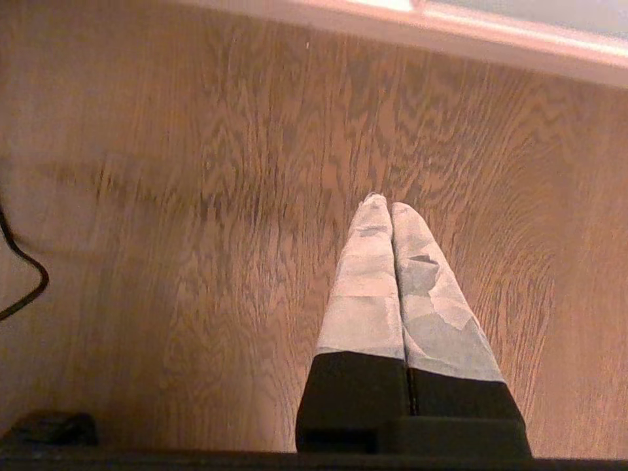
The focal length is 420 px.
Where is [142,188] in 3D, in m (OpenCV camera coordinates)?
(-0.239, -0.067, 0.609)

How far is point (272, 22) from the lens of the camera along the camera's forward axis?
60.1 cm

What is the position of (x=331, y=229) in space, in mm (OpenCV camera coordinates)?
(25, -9, 600)

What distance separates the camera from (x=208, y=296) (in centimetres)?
60.7

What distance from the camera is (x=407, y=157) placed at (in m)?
0.593

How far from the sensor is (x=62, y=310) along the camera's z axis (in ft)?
2.008

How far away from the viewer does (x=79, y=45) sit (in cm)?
61.1

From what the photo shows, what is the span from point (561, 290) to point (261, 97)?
519mm

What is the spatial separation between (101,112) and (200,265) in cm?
25.6

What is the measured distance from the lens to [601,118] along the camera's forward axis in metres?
0.585

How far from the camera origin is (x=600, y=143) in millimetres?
586

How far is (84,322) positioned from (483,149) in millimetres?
617

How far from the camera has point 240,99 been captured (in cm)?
60.3

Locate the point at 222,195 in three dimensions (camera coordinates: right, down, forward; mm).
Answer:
(-128, -56, 605)

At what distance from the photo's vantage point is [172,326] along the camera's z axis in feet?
1.995

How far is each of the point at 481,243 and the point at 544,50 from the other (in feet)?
0.911

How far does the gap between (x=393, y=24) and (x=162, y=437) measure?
66.0 centimetres

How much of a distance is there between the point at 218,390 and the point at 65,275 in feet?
0.879
